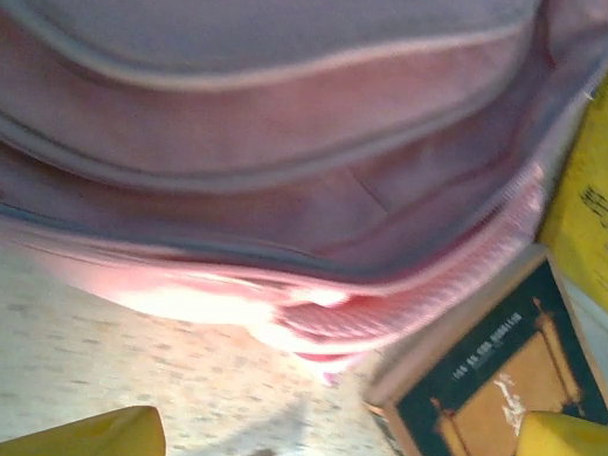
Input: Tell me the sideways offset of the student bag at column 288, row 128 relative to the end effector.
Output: It's 18 millimetres left.
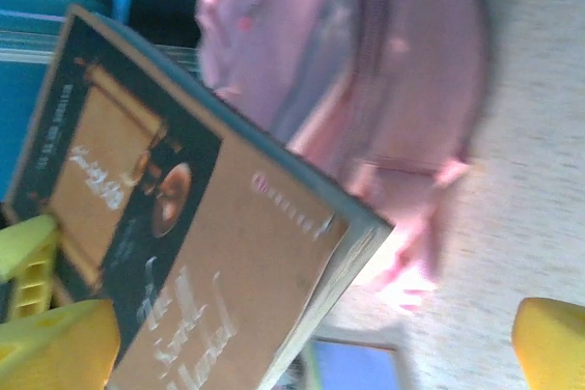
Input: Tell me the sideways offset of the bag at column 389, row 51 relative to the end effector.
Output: It's 40 millimetres right.
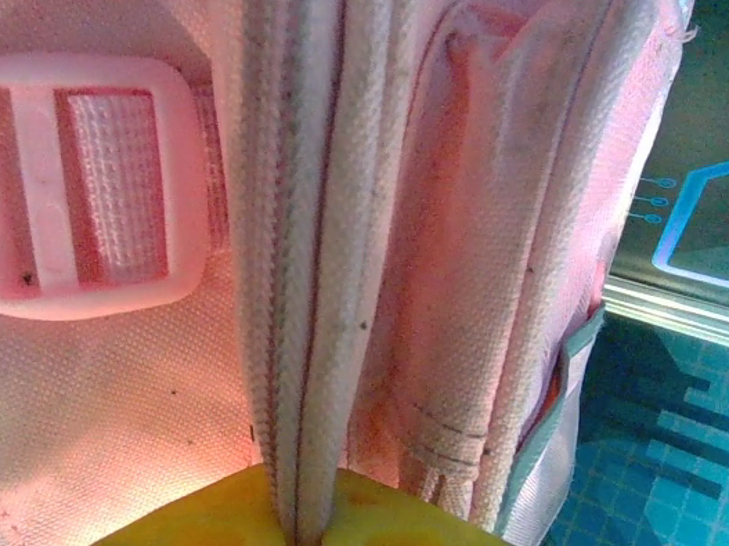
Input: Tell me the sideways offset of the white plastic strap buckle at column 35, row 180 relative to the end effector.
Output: It's 38 millimetres left.
